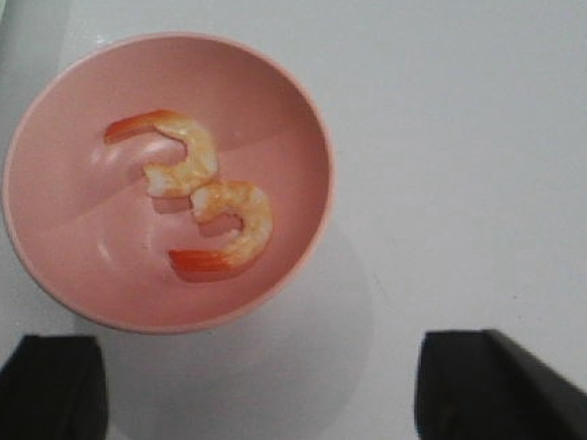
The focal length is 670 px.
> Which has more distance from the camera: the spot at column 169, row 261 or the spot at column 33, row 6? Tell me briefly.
The spot at column 33, row 6 is farther.
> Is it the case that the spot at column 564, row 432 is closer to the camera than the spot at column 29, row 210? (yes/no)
Yes
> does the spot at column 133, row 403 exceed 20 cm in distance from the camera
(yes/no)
Yes
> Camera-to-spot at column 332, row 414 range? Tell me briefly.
It's 29.7 cm away.
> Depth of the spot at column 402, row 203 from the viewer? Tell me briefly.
Close to 33.6 cm.
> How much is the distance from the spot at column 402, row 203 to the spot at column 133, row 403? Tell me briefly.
I'd say 15.7 cm.
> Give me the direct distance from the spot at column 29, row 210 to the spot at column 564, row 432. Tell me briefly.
23.6 cm
